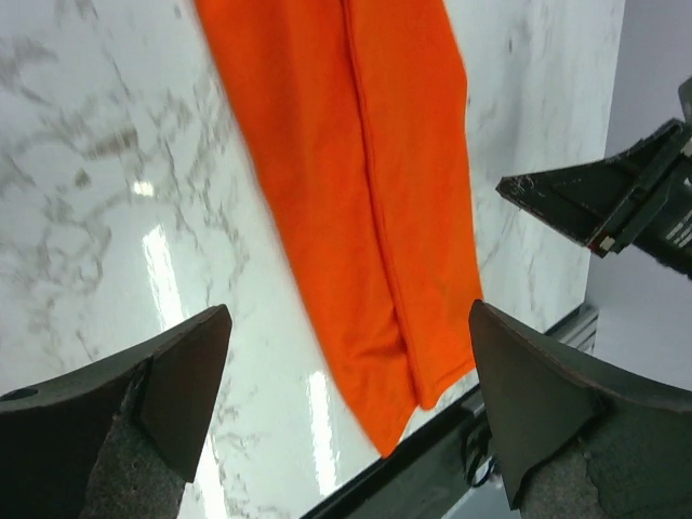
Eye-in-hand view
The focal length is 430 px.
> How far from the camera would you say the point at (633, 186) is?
It's about 0.289 meters away.
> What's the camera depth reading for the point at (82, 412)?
That's 0.069 meters.
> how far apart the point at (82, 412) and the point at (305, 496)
Estimated: 0.316 meters.
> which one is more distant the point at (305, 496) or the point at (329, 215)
The point at (305, 496).
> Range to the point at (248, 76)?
Roughly 0.222 meters.
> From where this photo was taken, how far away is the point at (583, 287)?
Maybe 0.662 meters.
